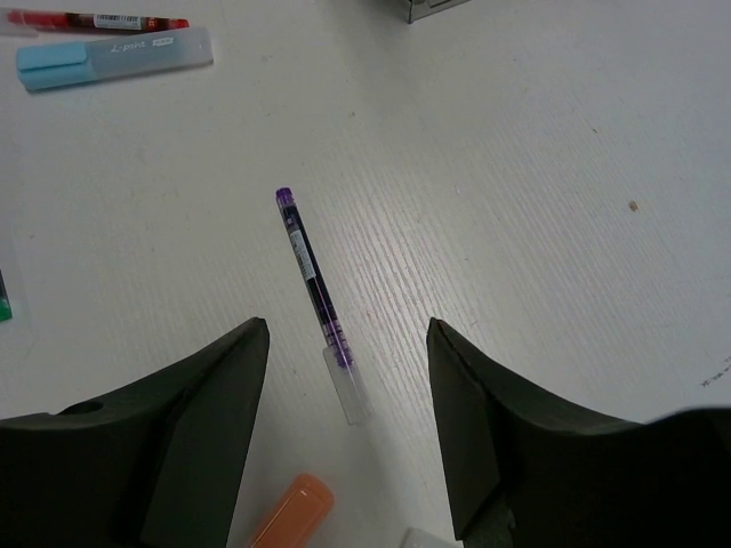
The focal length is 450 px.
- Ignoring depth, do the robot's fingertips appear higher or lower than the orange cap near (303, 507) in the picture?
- The robot's fingertips are higher in the picture.
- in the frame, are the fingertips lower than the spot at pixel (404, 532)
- No.
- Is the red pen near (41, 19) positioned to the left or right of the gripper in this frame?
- From what I can see, left.
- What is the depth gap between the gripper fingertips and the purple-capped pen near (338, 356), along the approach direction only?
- Something like 1.7 in.
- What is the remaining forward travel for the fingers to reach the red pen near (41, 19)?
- Approx. 9.1 in.
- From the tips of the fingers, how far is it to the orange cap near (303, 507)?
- About 4.9 in.
